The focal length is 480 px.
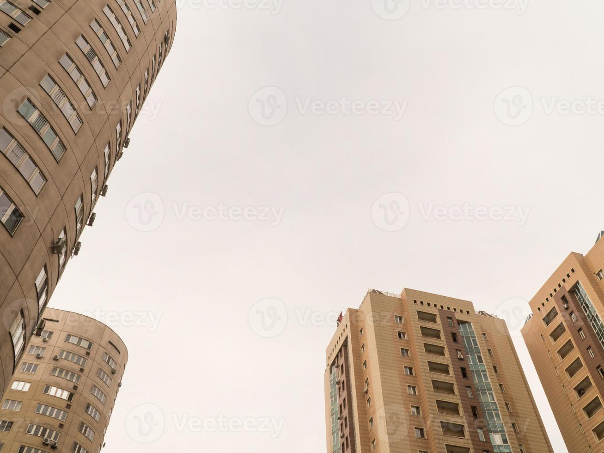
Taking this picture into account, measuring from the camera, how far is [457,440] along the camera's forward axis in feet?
175

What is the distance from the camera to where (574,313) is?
62.2m

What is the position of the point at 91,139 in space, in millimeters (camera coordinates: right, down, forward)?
(-14249, -5870, 32488)

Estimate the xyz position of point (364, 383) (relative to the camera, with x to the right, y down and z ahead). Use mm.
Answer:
(8202, 20628, 63199)

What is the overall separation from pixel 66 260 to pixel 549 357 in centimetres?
6213

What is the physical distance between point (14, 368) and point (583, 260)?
65.0m

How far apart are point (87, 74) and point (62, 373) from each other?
1793 inches

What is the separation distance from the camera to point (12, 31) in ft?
90.3

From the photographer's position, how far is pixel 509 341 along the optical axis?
6928 cm

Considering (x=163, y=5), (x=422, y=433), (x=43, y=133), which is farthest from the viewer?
(x=422, y=433)

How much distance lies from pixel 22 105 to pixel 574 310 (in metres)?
64.5

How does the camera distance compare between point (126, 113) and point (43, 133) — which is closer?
point (43, 133)

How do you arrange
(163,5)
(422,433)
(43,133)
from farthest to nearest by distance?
(422,433), (163,5), (43,133)

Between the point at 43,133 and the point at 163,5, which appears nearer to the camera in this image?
the point at 43,133

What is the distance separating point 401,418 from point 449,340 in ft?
47.0

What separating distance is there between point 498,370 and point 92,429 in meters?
54.0

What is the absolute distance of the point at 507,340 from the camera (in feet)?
227

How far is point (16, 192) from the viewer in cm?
2453

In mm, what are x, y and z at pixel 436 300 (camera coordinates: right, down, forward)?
(19488, 10754, 69728)

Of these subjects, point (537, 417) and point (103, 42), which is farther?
point (537, 417)

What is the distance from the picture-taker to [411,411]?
55.8 meters

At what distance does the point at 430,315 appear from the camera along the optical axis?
67595mm

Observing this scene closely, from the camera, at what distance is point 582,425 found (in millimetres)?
57488
